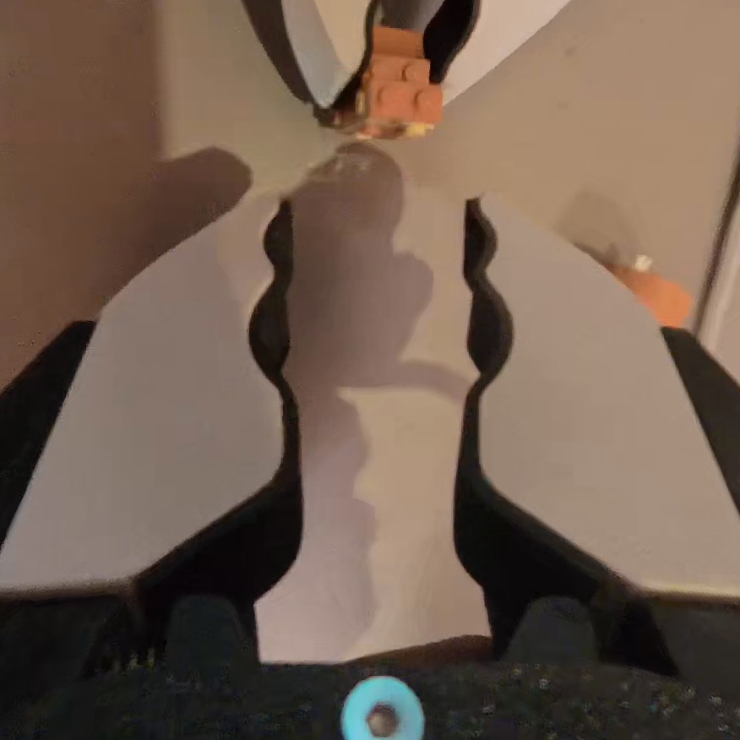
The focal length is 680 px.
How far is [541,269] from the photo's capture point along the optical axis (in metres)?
0.103

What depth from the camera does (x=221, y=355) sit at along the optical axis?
8.9 centimetres

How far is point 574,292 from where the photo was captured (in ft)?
0.325

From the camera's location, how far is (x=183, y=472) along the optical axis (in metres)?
0.076

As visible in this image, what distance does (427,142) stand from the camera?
18.8cm

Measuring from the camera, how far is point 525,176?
199mm

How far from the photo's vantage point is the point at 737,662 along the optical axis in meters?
0.062

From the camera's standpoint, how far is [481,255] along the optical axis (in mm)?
115

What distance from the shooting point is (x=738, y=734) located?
0.179 ft
